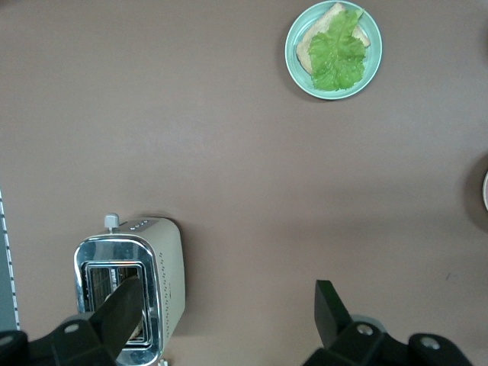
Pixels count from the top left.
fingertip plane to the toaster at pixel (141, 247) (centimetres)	34.3
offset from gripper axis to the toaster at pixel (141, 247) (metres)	0.173 left; 0.074 down
